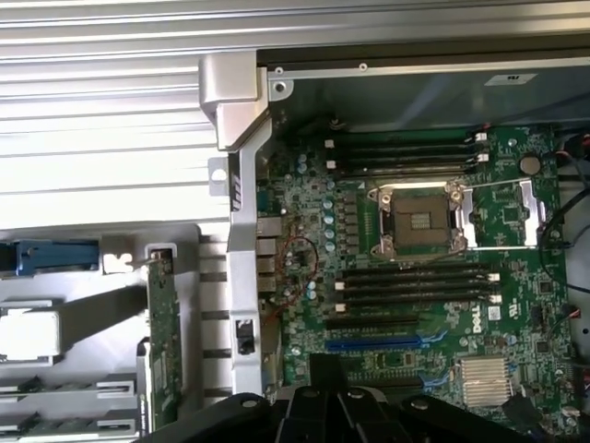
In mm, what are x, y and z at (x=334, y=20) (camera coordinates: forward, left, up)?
(386, -43, 220)

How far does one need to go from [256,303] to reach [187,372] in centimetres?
20.8

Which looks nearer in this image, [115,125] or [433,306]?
[433,306]

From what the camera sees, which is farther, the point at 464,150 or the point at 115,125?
the point at 115,125

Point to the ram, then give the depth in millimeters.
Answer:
[71, 386], 362 millimeters

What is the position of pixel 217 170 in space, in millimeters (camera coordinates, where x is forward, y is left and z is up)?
(228, 48, 35)

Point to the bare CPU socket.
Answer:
[418, 220]

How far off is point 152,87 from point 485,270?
39.5cm

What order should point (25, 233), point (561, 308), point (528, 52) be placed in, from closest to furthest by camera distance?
1. point (528, 52)
2. point (561, 308)
3. point (25, 233)

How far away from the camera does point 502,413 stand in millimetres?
353

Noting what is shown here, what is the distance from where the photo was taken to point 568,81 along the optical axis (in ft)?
0.843

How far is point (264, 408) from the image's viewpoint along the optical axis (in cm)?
9.9

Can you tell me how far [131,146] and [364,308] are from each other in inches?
11.74

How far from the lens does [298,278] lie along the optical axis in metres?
0.359

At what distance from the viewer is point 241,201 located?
0.746 feet

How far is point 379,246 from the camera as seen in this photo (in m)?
0.361

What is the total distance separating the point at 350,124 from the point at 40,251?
279mm

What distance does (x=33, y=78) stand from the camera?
1.285 ft

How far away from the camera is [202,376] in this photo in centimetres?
37.4
